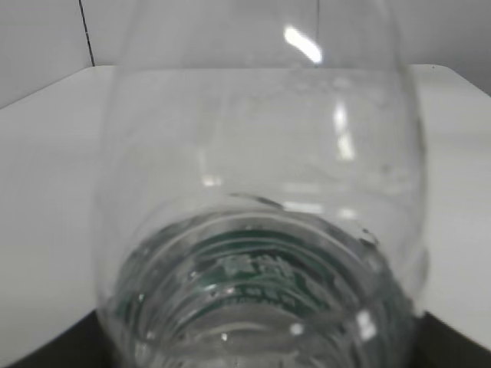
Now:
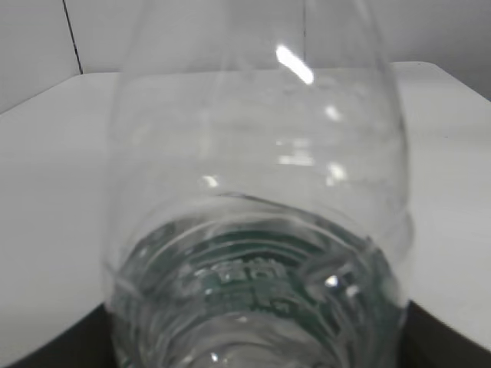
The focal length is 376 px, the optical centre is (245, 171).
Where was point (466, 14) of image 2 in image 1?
[485, 18]
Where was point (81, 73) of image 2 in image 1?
[93, 66]
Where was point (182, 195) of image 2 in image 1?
[188, 192]
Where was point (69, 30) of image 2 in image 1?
[82, 22]
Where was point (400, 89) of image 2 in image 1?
[414, 92]
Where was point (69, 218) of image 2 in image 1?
[73, 210]
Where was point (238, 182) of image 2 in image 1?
[245, 181]
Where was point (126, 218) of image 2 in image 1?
[130, 214]
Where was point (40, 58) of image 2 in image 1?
[52, 49]
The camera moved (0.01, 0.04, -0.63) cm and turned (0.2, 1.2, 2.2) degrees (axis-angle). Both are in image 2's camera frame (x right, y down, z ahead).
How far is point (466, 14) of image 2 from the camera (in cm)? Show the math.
In image 1: (485, 18)
Lens distortion: small
Without the rotation = (485, 18) rotated by (-0.2, -1.2, -2.2) degrees = (468, 13)
Disparity in x = 468 − 466 = 2 px, too small to triangulate
Estimated depth ≈ 59.9 cm
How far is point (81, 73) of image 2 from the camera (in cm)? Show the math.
In image 1: (93, 66)
Lens distortion: small
Without the rotation = (93, 66) rotated by (-0.2, -1.2, -2.2) degrees = (80, 73)
Disparity in x = 80 − 81 = -1 px, too small to triangulate
Estimated depth ≈ 68.7 cm
